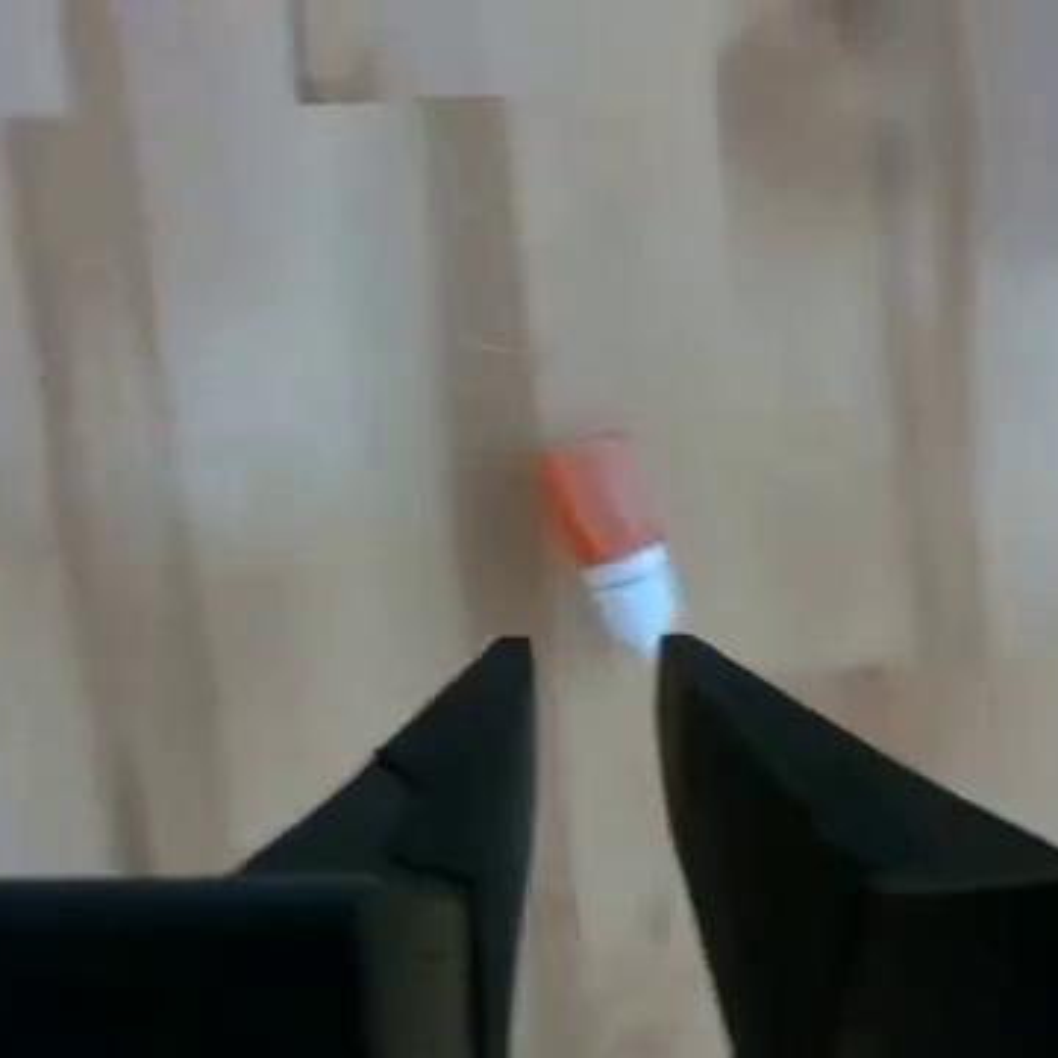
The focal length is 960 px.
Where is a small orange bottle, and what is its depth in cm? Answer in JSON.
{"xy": [603, 524], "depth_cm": 19.2}
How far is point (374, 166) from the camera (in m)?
0.19
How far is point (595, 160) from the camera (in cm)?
20.0
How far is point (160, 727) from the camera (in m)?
0.20
